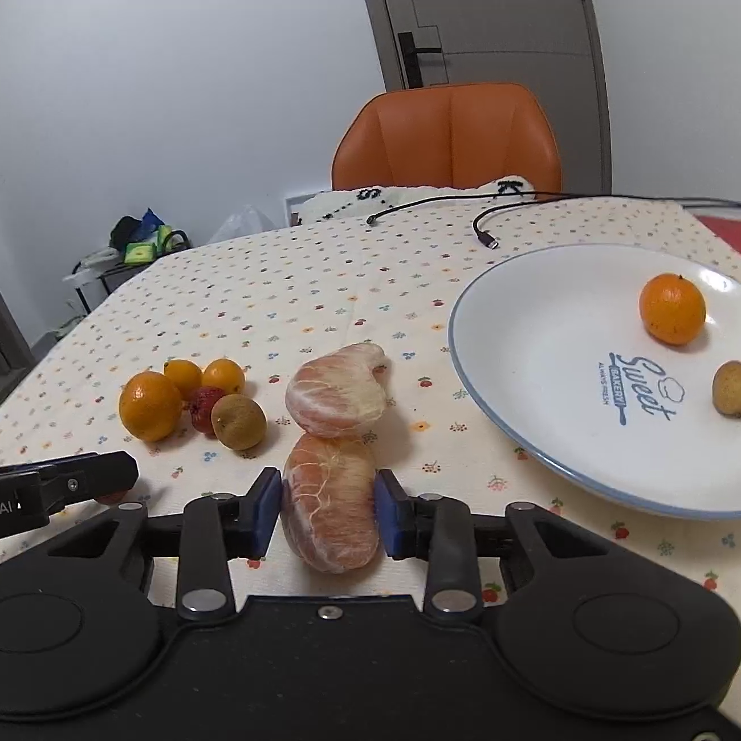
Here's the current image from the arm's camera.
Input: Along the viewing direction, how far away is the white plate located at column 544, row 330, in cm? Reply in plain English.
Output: From the lens, the white plate located at column 544, row 330 is about 21.6 cm away.
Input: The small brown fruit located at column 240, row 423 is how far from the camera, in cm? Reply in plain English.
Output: The range from the camera to the small brown fruit located at column 240, row 423 is 19.6 cm.
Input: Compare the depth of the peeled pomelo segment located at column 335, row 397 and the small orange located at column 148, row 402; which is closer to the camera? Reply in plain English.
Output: Measured from the camera, the closer of the peeled pomelo segment located at column 335, row 397 and the small orange located at column 148, row 402 is the peeled pomelo segment.
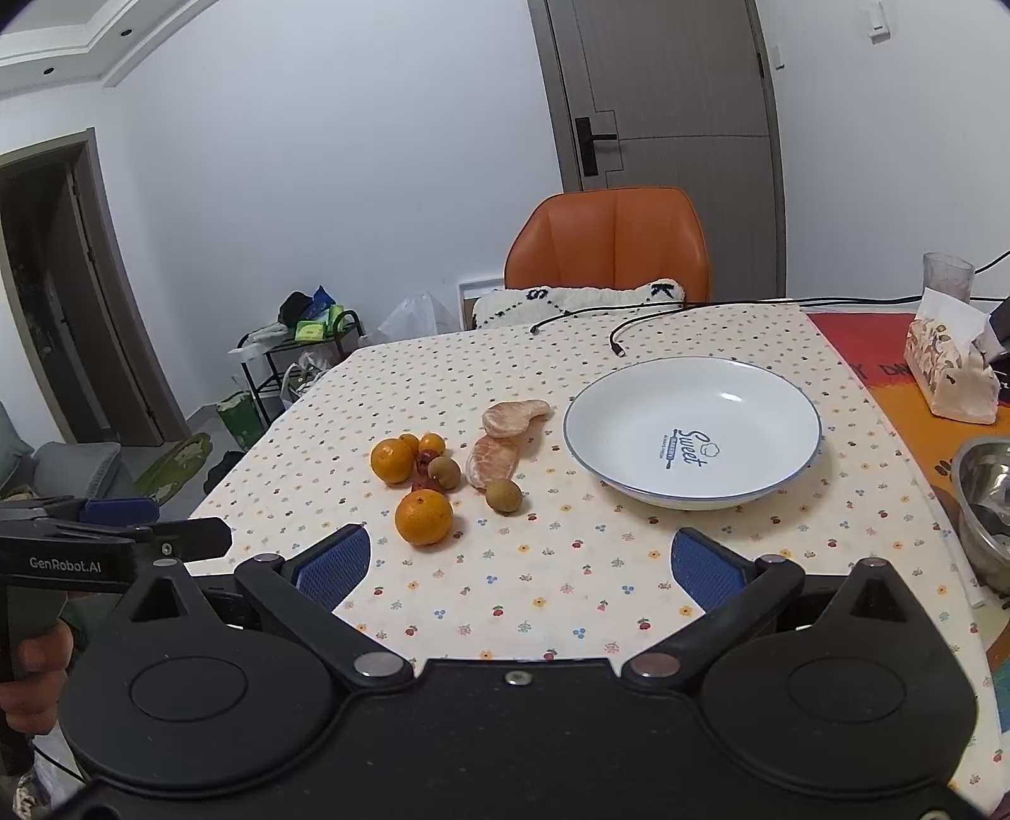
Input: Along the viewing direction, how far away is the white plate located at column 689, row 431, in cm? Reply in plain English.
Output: From the lens, the white plate located at column 689, row 431 is about 39.1 cm away.
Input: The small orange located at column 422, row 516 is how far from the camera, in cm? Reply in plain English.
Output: The range from the camera to the small orange located at column 422, row 516 is 32.4 cm.
